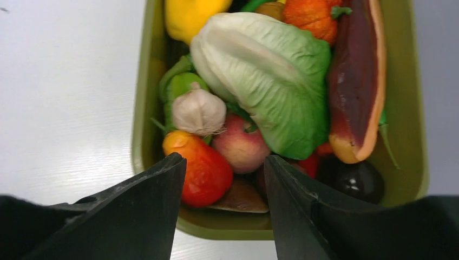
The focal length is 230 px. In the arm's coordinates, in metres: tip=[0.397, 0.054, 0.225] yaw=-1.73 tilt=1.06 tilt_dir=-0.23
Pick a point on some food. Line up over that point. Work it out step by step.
Food: at (209, 173)
Spot straight below the gripper: (215, 162)
Gap right in the image ≈ -0.004 m
Gap up in the image ≈ -0.010 m
Image right, in the arm's axes = (cos(yaw), sin(yaw)) = (cos(-1.73), sin(-1.73)) = (-0.159, -0.987)
Image up, in the arm's axes = (-sin(yaw), cos(yaw)) = (0.987, -0.159)
Move = gap right × image right + gap up × image up = -0.004 × (-0.159, -0.987) + (-0.010) × (0.987, -0.159) = (-0.009, 0.006) m
Goal = tip + move = (0.397, 0.054) + (-0.009, 0.006) = (0.388, 0.060) m
Distance to move = √((-0.009)² + 0.006²) = 0.011 m
Lined up already (within 0.02 m)? 0.011 < 0.02, so yes
